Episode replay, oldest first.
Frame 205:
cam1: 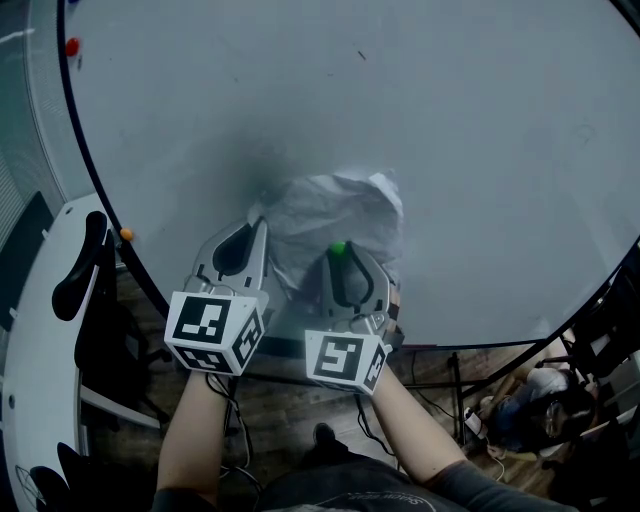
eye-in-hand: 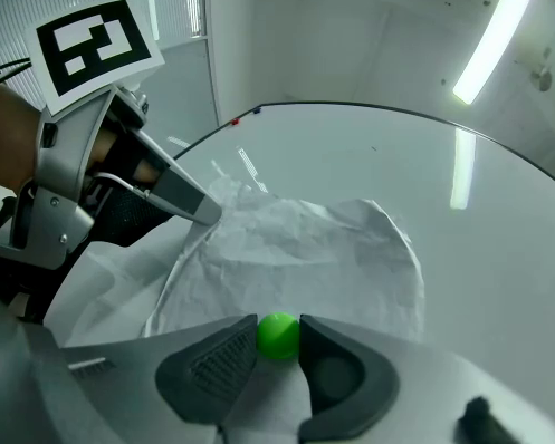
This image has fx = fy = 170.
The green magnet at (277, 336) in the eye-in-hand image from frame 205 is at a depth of 10.0 cm.
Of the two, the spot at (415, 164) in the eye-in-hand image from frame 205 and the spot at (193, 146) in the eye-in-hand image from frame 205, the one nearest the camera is the spot at (415, 164) in the eye-in-hand image from frame 205.
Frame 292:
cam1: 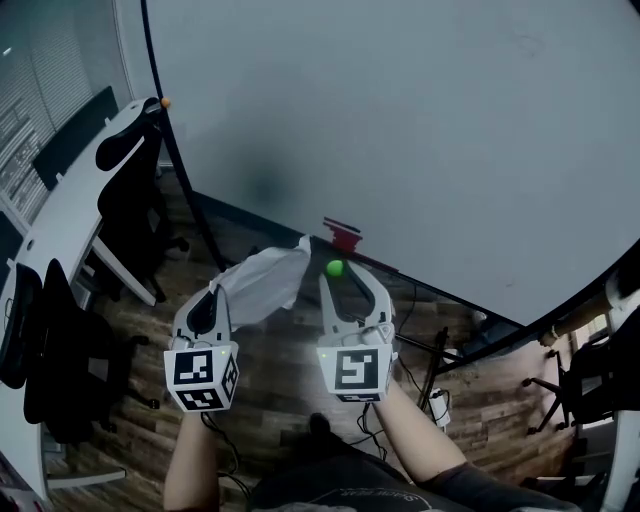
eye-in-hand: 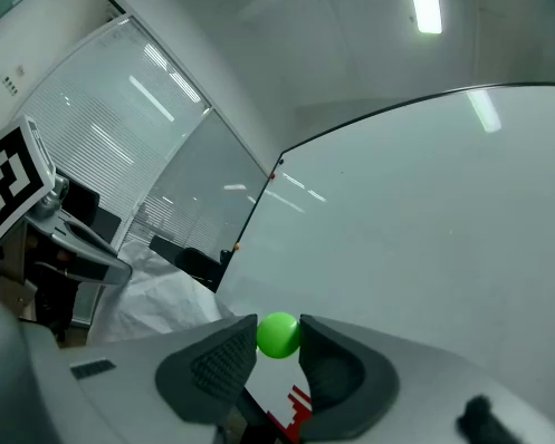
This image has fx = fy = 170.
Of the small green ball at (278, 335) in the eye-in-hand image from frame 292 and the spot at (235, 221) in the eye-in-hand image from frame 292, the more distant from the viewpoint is the spot at (235, 221) in the eye-in-hand image from frame 292.
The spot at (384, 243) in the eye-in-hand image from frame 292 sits 26.7 cm from the camera.
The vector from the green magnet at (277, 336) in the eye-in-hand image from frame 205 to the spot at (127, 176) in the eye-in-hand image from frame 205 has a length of 14.5 cm.
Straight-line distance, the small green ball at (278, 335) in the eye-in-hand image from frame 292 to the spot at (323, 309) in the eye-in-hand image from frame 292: 21.8 cm.
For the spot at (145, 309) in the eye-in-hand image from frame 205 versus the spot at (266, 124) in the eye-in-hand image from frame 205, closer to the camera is the spot at (145, 309) in the eye-in-hand image from frame 205.
